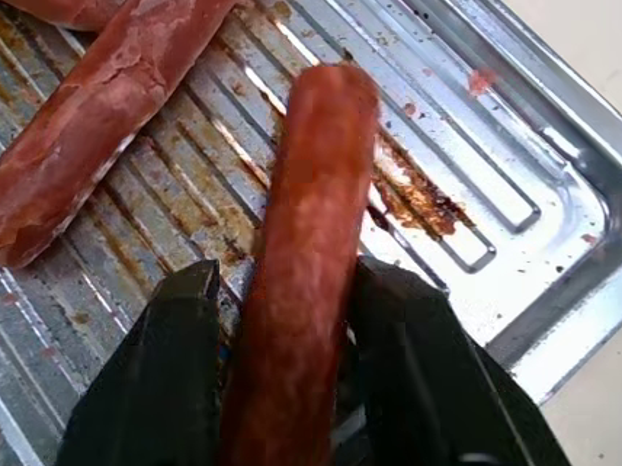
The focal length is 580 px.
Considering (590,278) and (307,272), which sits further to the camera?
(590,278)

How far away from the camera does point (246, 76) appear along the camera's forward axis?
0.125 meters

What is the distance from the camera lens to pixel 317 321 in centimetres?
9.0

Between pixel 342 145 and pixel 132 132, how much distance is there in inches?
1.56

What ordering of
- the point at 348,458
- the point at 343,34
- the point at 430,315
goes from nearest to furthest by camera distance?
the point at 430,315 < the point at 348,458 < the point at 343,34

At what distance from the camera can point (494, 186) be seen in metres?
0.123

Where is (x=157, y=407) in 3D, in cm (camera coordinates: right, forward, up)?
(-1.7, 6.2, -1.9)

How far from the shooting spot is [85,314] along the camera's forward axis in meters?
0.105

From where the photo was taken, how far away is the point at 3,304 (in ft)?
0.337

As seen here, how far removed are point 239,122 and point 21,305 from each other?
0.057 m

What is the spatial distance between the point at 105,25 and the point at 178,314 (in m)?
0.072

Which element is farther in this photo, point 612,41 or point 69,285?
point 612,41

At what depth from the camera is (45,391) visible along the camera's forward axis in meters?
0.099

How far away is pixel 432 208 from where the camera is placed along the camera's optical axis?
12.1 centimetres

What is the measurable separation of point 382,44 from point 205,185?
0.052m

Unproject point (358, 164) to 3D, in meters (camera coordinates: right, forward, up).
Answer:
(0.008, 0.106, 0.012)

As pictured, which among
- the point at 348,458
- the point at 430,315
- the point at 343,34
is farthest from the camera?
the point at 343,34

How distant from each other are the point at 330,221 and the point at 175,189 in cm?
3.6

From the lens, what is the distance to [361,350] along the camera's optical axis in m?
0.091

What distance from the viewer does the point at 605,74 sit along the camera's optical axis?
5.50 inches

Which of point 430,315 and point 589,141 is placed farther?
point 589,141

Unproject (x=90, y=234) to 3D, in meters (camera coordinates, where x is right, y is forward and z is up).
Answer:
(-0.043, 0.109, 0.000)

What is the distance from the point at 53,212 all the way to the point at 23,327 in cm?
2.3
